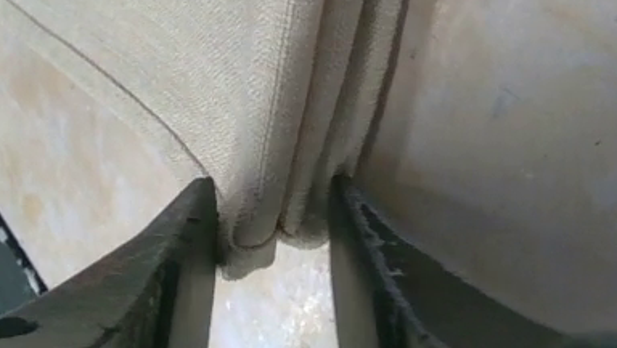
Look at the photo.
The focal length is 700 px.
* **viewer distance to point x=161, y=339 (inches):** 3.6
* **viewer distance to point x=314, y=234 (inches):** 6.0
* **viewer distance to point x=214, y=262 (inches):** 5.9
* **viewer distance to point x=482, y=310 (inches):** 3.3
